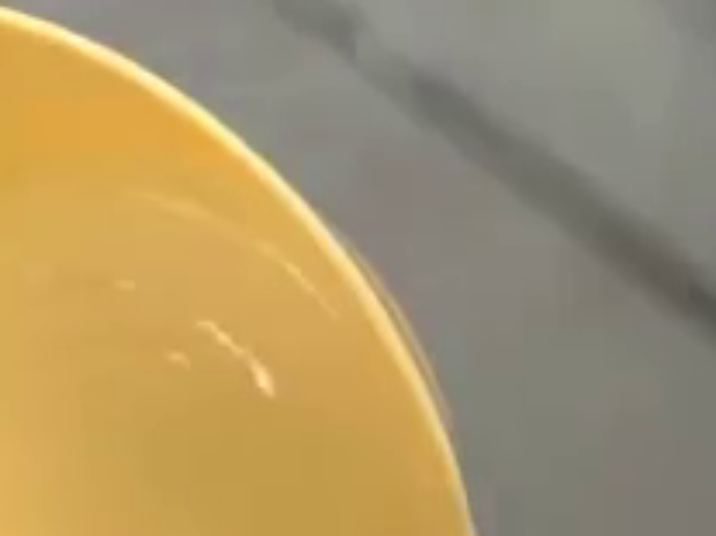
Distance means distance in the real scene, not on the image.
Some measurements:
Prompt: how far away is pixel (520, 36) from pixel (354, 12)
Response: 0.40 meters

Prompt: Can you measure pixel (333, 160) to pixel (153, 198)?
Response: 2.14 meters

Prompt: How far from the camera would you say pixel (354, 12) is?
Response: 2.70 meters

Prompt: pixel (586, 5) further than 1.3 meters from cam
Yes or no?
Response: yes

Prompt: How far are pixel (662, 43) and pixel (586, 5) from each other?
Response: 0.22 meters

Prompt: Estimate depth: pixel (662, 43).
Response: 2.80 meters

Prompt: From where the camera is, is pixel (153, 198) the more distant one compared to pixel (665, 281)? Yes or no?
Response: no

Prompt: Does pixel (333, 160) or pixel (520, 36) sit farther from the camera?
Response: pixel (520, 36)

